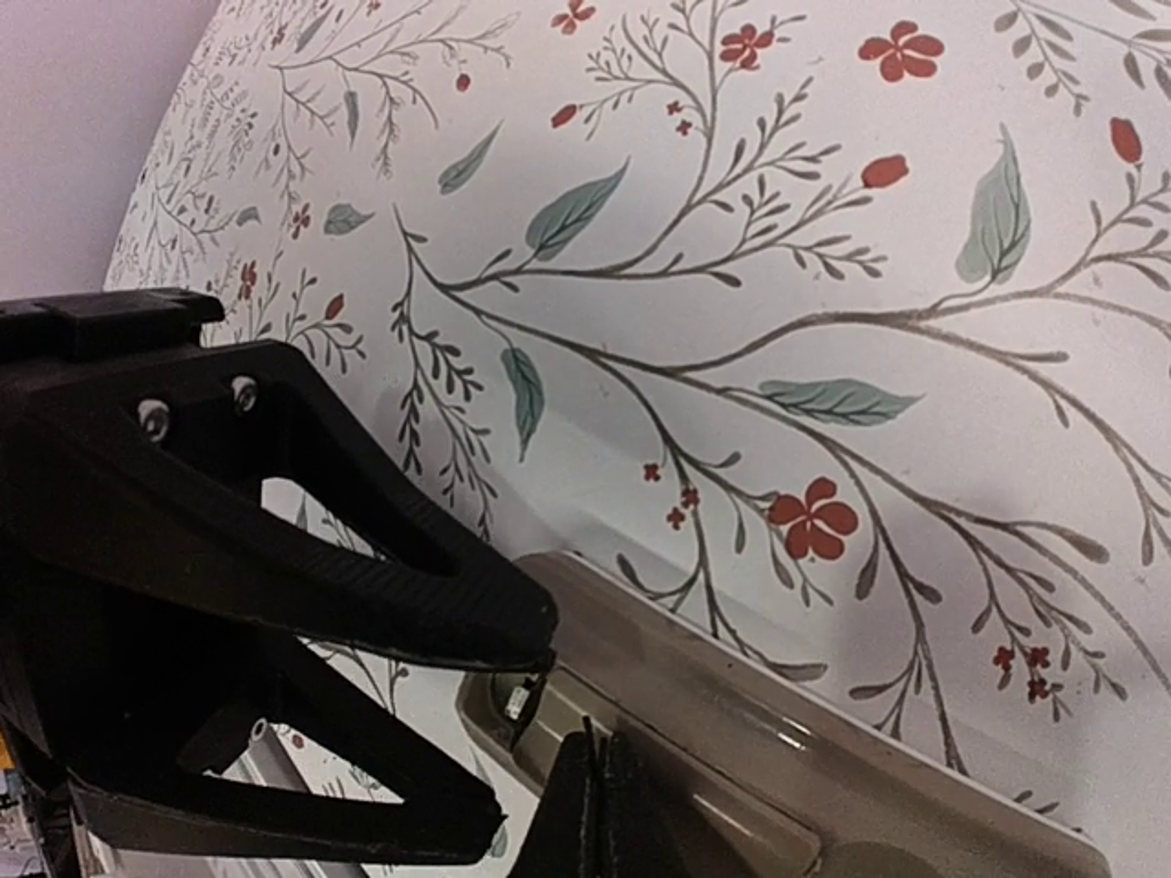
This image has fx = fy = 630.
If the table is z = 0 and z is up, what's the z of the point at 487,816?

The point at 487,816 is 0.035 meters above the table.

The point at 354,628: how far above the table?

Relative to the table, the height of the point at 354,628 is 0.066 meters.

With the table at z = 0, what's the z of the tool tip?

The tool tip's height over the table is 0.028 meters.

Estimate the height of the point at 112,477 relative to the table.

The point at 112,477 is 0.092 meters above the table.

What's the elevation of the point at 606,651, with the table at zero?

Measured up from the table, the point at 606,651 is at 0.020 meters.

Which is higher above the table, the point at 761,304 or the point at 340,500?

The one that's higher is the point at 340,500.

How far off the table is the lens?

The lens's height over the table is 0.111 meters.

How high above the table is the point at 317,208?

Relative to the table, the height of the point at 317,208 is 0.000 meters.

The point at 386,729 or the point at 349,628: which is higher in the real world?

Of the point at 386,729 and the point at 349,628, the point at 349,628 is higher.

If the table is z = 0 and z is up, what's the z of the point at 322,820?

The point at 322,820 is 0.059 meters above the table.

